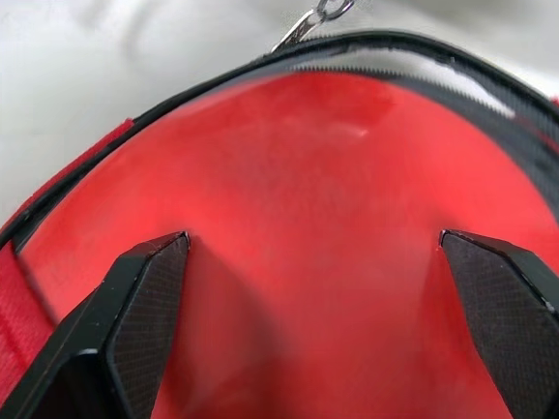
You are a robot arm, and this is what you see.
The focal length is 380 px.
Prompt: Camera-to-point at (288, 134) range (cm)?
Response: 11.3 cm

Prompt: How much more depth does the point at (326, 72) have than the point at (322, 245) (cm)?
Response: 2.3 cm

Prompt: What's the depth of the point at (541, 185) in this frame (cm)?
Response: 11.9 cm

